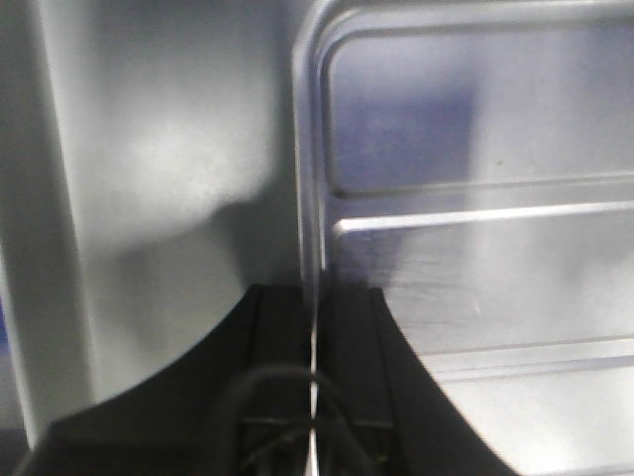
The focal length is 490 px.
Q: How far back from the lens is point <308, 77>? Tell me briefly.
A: Point <308, 77> sits 0.12 meters from the camera.
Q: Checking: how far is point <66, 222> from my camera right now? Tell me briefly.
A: Seen from the camera, point <66, 222> lies at a depth of 0.12 meters.
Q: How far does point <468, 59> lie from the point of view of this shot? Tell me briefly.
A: In camera coordinates, point <468, 59> has a depth of 0.12 meters.
